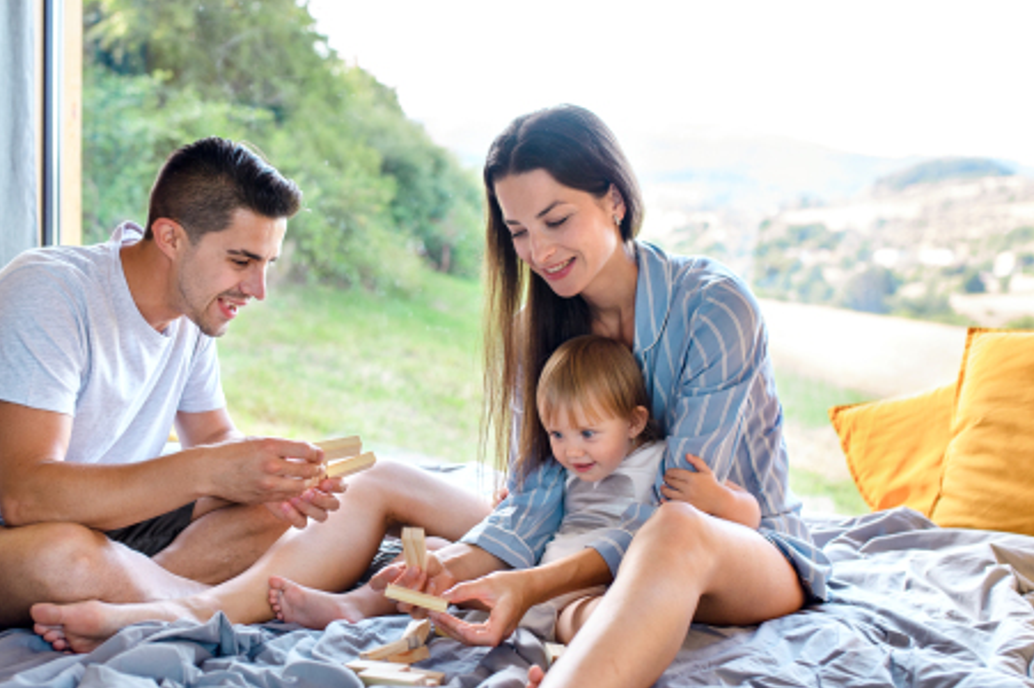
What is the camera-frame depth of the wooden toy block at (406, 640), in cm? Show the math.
Opposite edges: (366, 658), (428, 618)
True span across the view ~ 11.5 cm
Apparent span = sqrt((428 - 366)**2 + (658 - 618)**2) = 74 px
Focal length ~ 990 px
Depth = focal length * true span / apparent span = 990 * 11.5 / 74 = 153.9 cm
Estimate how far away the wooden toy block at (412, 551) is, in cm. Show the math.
Opposite edges: (417, 526), (420, 570)
True span across the view ~ 7.2 cm
Apparent span = sqrt((420 - 417)**2 + (570 - 526)**2) = 44 px
Depth = focal length * true span / apparent span = 990 * 7.2 / 44 = 162.0 cm
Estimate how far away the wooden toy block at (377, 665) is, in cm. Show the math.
Opposite edges: (346, 666), (409, 666)
True span across the view ~ 9.3 cm
Apparent span = 409 - 346 = 63 px
Depth = focal length * true span / apparent span = 990 * 9.3 / 63 = 146.1 cm
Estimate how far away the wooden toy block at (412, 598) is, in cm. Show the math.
Opposite edges: (384, 590), (448, 608)
True span across the view ~ 10.3 cm
Apparent span = sqrt((448 - 384)**2 + (608 - 590)**2) = 66 px
Depth = focal length * true span / apparent span = 990 * 10.3 / 66 = 154.5 cm
